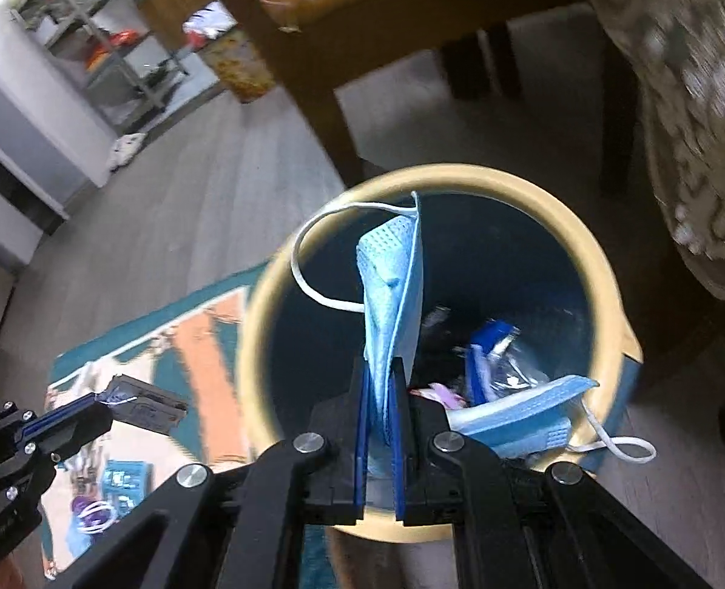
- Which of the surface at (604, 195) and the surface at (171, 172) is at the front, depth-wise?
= surface at (604, 195)
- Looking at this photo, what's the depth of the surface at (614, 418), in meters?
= 0.151
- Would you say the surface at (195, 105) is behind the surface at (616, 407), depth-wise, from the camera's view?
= Yes
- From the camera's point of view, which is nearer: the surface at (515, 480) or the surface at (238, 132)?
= surface at (515, 480)
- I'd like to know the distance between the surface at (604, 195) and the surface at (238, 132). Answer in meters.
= 1.056
